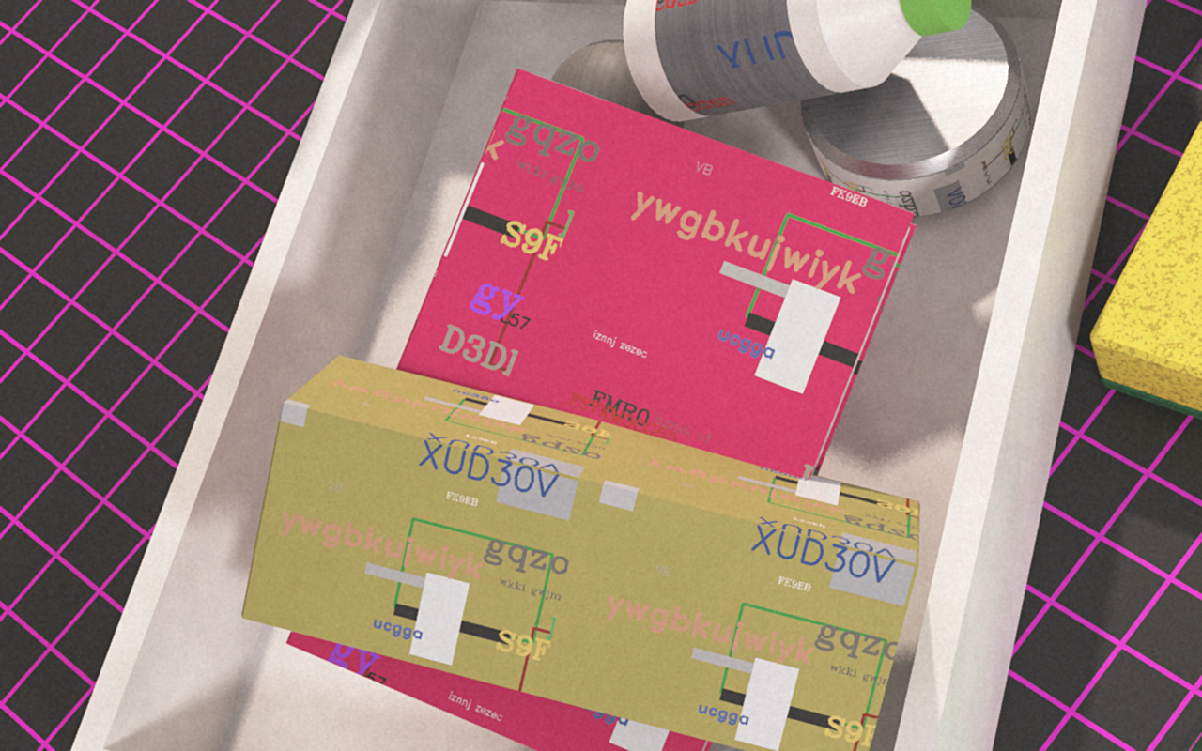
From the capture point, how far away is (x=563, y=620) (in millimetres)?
724

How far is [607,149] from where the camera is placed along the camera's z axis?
2.592 feet

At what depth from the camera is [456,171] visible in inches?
38.41

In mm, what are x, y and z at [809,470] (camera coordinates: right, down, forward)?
(69, 32, 767)

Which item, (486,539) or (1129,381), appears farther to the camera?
(1129,381)

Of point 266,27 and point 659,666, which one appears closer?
point 659,666

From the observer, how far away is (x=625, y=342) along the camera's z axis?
78.2cm

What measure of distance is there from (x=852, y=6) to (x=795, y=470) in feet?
0.58

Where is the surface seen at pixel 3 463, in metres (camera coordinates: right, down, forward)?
(-0.253, 0.037, 0.980)

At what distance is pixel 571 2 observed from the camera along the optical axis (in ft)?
3.28

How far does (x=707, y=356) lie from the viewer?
777mm

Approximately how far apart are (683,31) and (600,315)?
0.14 m

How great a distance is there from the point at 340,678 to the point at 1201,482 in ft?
1.06

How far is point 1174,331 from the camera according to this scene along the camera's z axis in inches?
31.47

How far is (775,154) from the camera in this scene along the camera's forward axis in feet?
3.05

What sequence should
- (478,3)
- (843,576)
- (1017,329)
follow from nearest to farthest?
(843,576)
(1017,329)
(478,3)

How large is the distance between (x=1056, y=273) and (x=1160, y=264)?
0.123ft
